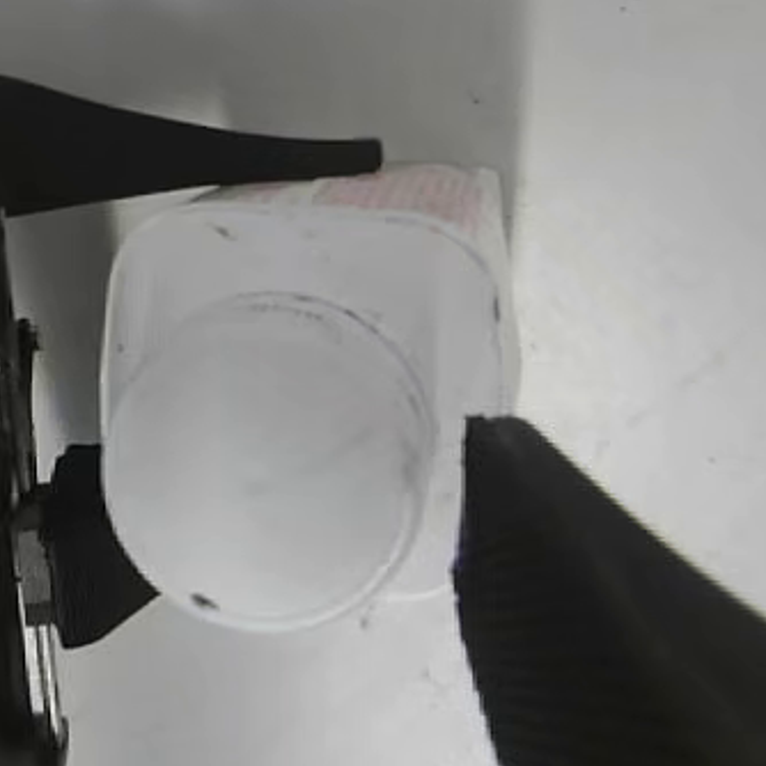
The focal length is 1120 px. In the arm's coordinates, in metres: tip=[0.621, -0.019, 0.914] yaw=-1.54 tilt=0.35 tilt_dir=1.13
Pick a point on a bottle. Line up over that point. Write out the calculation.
Bottle: at (301, 287)
Going straight down, the gripper lands at: (242, 495)
Offset right in the image ≈ 0.001 m
Offset up in the image ≈ 0.018 m
Image right, in the arm's axes = (cos(yaw), sin(yaw)) = (cos(-1.54), sin(-1.54)) = (0.031, -1.000)
Image up, in the arm's axes = (-sin(yaw), cos(yaw)) = (1.000, 0.031)
Move = offset right × image right + offset up × image up = 0.001 × (0.031, -1.000) + 0.018 × (1.000, 0.031) = (0.018, 0.000) m
New position = tip + move = (0.621, -0.019) + (0.018, 0.000) = (0.639, -0.019) m
Distance to move = √(0.018² + 0.000²) = 0.018 m
Lined up to begin with (within 0.02 m)? 0.018 < 0.02, so yes
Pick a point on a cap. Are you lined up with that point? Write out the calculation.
Cap: at (271, 459)
Going straight down, the gripper lands at: (242, 495)
Offset right in the image ≈ 0.003 m
Offset up in the image ≈ 0.004 m
Image right, in the arm's axes = (cos(yaw), sin(yaw)) = (cos(-1.54), sin(-1.54)) = (0.031, -1.000)
Image up, in the arm's axes = (-sin(yaw), cos(yaw)) = (1.000, 0.031)
Move = offset right × image right + offset up × image up = 0.003 × (0.031, -1.000) + 0.004 × (1.000, 0.031) = (0.004, -0.003) m
New position = tip + move = (0.621, -0.019) + (0.004, -0.003) = (0.625, -0.022) m
Distance to move = √(0.004² + (-0.003)²) = 0.005 m
Lined up (within 0.02 m)? 0.005 < 0.02, so yes
